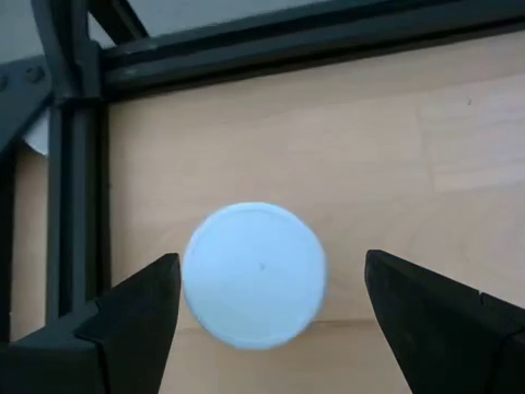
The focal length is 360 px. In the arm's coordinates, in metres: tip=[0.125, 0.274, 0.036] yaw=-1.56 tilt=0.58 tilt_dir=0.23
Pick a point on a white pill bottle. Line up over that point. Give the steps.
White pill bottle: pixel (255, 274)
Where the gripper would land: (270, 262)
Offset right in the picture ~ -0.003 m
Offset up in the picture ~ -0.004 m
Picture right, in the arm's axes = (cos(yaw), sin(yaw)) = (cos(-1.56), sin(-1.56)) = (0.011, -1.000)
Picture up, in the arm's axes = (-sin(yaw), cos(yaw)) = (1.000, 0.011)
Move = offset right * picture right + offset up * picture up = -0.003 * (0.011, -1.000) + (-0.004) * (1.000, 0.011) = (-0.004, 0.003) m
Target = tip + move = (0.125, 0.274) + (-0.004, 0.003) = (0.121, 0.277) m
Distance to move = sqrt((-0.004)**2 + 0.003**2) = 0.005 m
Lined up already (within 0.02 m)? 0.005 < 0.02, so yes
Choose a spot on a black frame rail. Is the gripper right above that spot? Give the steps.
Black frame rail: pixel (71, 219)
Where the gripper would land: (270, 262)
Offset right in the picture ~ -0.094 m
Offset up in the picture ~ 0.022 m
Picture right, in the arm's axes = (cos(yaw), sin(yaw)) = (cos(-1.56), sin(-1.56)) = (0.011, -1.000)
Picture up, in the arm's axes = (-sin(yaw), cos(yaw)) = (1.000, 0.011)
Move = offset right * picture right + offset up * picture up = -0.094 * (0.011, -1.000) + 0.022 * (1.000, 0.011) = (0.021, 0.094) m
Target = tip + move = (0.125, 0.274) + (0.021, 0.094) = (0.146, 0.368) m
Distance to move = sqrt(0.021**2 + 0.094**2) = 0.096 m
Lined up (within 0.02 m)? 0.096 >= 0.02, so no
